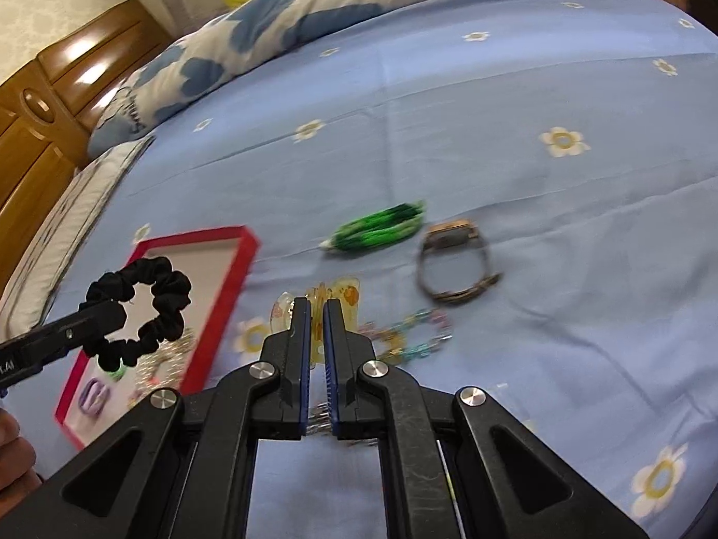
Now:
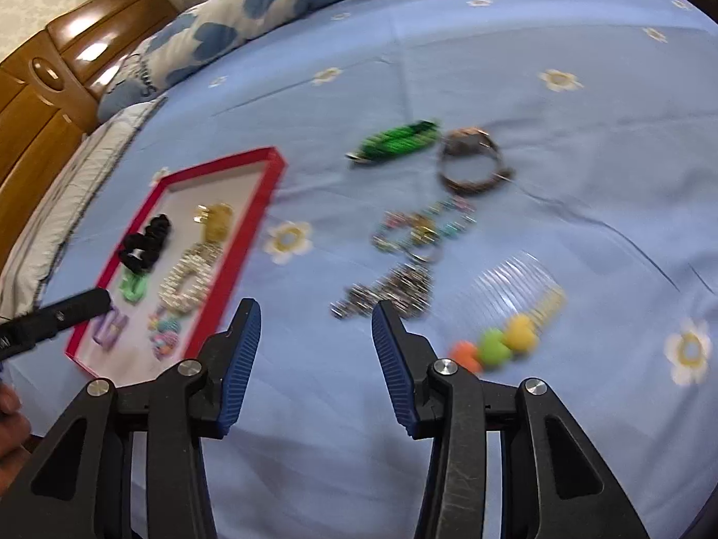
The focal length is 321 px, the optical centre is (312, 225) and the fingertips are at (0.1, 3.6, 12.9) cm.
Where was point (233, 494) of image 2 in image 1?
out of view
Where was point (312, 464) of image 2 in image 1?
out of view
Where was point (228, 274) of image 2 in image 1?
[200, 367]
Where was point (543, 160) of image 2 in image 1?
[535, 257]
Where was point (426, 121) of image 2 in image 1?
[408, 203]
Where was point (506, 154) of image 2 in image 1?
[495, 251]
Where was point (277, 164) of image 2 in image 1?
[249, 246]
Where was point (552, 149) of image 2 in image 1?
[547, 240]
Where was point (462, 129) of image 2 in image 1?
[446, 222]
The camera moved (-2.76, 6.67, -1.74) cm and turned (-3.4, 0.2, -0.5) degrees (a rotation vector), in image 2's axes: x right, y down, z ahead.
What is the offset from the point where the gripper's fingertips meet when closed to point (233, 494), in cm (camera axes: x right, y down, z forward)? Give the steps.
In image 1: out of view, so can't triangulate
Depth by eye ~ 14.6 cm
Right of the camera ~ -5.1 cm
Down from the camera ~ 17.1 cm
From the fingertips = (right, down, depth) - fingertips = (-5.1, 17.1, 14.6) - (0.1, 3.6, 12.9) = (-5.2, 13.5, 1.7) cm
Between the fingers? no
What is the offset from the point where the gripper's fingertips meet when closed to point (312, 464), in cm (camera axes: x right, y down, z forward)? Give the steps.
In image 1: out of view, so can't triangulate
Depth by eye ~ 14.6 cm
Right of the camera ~ 0.0 cm
Down from the camera ~ 13.6 cm
From the fingertips = (right, down, depth) - fingertips = (0.0, 13.6, 14.6) - (0.1, 3.6, 12.9) = (-0.1, 10.0, 1.7) cm
Between the fingers? no
